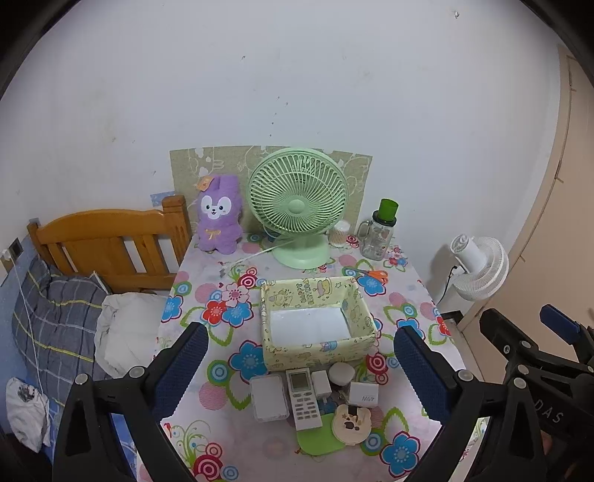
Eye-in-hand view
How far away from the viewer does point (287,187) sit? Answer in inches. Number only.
16.8

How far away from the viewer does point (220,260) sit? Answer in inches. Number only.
24.5

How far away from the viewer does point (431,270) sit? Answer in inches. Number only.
38.8

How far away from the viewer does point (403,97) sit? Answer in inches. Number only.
19.2

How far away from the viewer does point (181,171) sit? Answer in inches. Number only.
22.5

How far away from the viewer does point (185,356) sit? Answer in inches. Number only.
3.3

